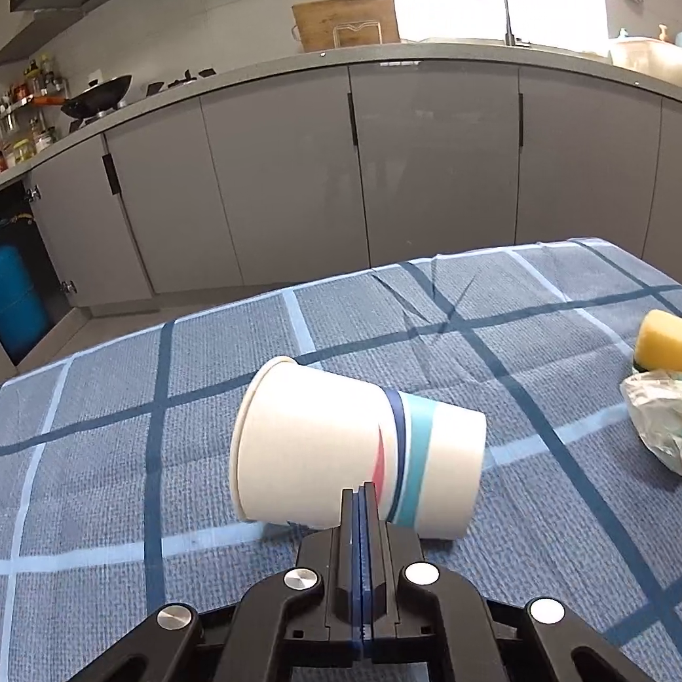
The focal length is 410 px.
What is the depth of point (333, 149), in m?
0.932
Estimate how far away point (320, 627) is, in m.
0.071
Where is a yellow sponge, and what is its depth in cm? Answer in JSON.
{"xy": [670, 343], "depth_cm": 16.7}
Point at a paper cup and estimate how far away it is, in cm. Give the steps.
Position in the image: (310, 435)
Endpoints: (233, 433), (481, 469)
Apparent size = √((481 - 233)² + (469 - 433)²) = 251 px
True size ≈ 8.7 cm
Depth = focal length · true size / apparent size = 410 · 8.7 / 251 = 14.2 cm
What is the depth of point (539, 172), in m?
0.866
